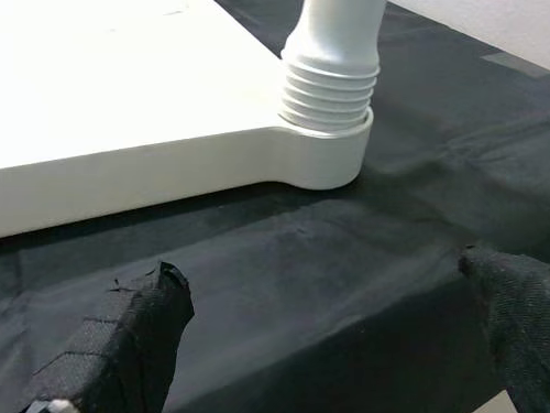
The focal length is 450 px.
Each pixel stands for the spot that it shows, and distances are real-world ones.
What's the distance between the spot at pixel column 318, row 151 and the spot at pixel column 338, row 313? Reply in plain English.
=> About 8.6 centimetres, straight-line.
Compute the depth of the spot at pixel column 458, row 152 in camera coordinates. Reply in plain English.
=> I'd estimate 28.1 centimetres.
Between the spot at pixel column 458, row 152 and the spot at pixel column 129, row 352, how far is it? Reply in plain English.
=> I'd say 25.8 centimetres.
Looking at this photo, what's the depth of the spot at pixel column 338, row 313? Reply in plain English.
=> Roughly 17.5 centimetres.
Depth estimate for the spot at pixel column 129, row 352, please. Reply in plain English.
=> The depth is 7.2 centimetres.
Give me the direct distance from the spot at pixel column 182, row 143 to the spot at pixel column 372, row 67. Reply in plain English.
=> Looks like 9.7 centimetres.
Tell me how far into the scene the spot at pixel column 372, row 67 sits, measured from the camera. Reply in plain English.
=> I'd estimate 21.4 centimetres.
